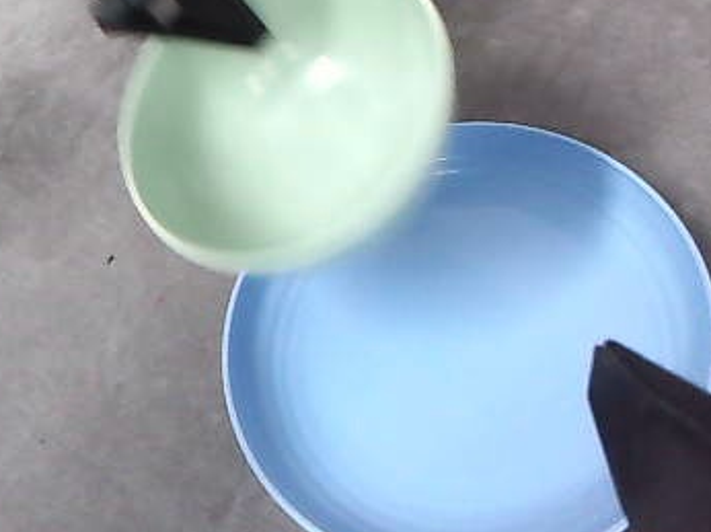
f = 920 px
How far would the fingers have to move in a straight line to touch the plate at (407, 374)?
285 millimetres
